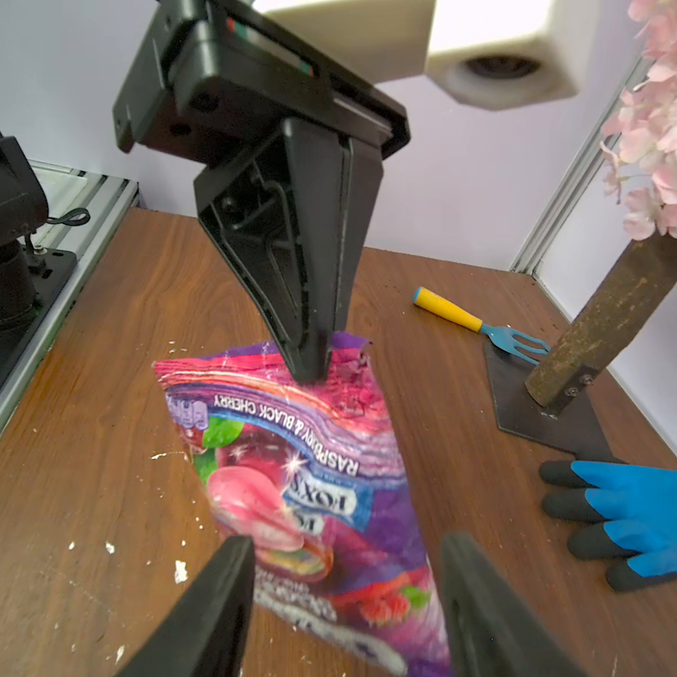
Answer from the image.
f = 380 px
Does the end effector need a leftward or rightward shift to align with the packet?
Left.
How far in front of the tool tip does the packet sit along the gripper's pointing direction, ignoring sideways offset?
1.7 inches.
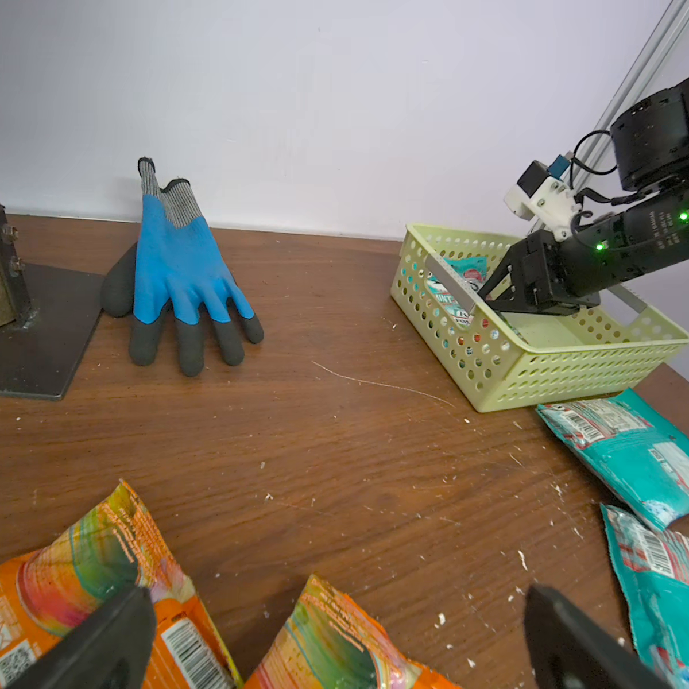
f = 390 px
Does the end effector need a leftward or rightward shift to align with the teal candy packet at x=644, y=457?
Right.
How far in front of the tool tip does the blue glove at x=173, y=268 sit along the gripper's pointing direction, ignoring sideways offset?
11.2 inches.
